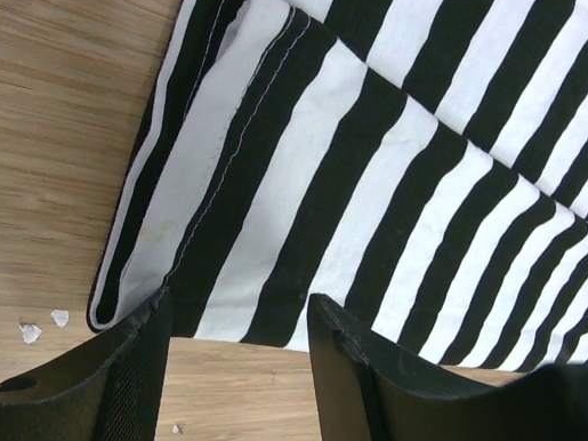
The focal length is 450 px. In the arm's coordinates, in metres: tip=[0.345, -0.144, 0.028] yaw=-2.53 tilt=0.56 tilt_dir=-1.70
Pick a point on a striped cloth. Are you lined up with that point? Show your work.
Striped cloth: at (384, 138)
Spot straight below the gripper: (232, 286)
Gap right in the picture ≈ 0.057 m
Gap up in the picture ≈ 0.046 m
Picture right, in the arm's axes = (cos(yaw), sin(yaw)) = (cos(-2.53), sin(-2.53)) = (-0.819, -0.574)
Picture up, in the arm's axes = (-sin(yaw), cos(yaw)) = (0.574, -0.819)
Move = gap right · picture right + gap up · picture up = 0.057 · (-0.819, -0.574) + 0.046 · (0.574, -0.819) = (-0.020, -0.070) m
Target = tip + move = (0.345, -0.144) + (-0.020, -0.070) = (0.325, -0.214) m
Distance to move = √((-0.020)² + (-0.070)²) = 0.073 m
Lined up (within 0.02 m)? 0.073 ≥ 0.02, so no
